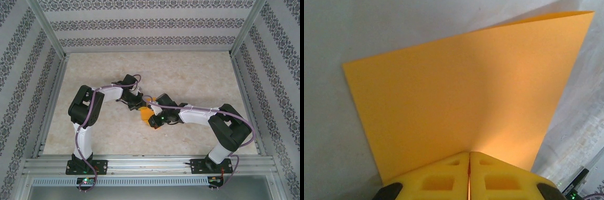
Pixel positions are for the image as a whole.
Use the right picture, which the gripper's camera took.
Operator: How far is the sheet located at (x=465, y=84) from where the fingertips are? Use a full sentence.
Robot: Measured at the fingertips, my distance to the sheet located at (x=465, y=84) is 43 mm.
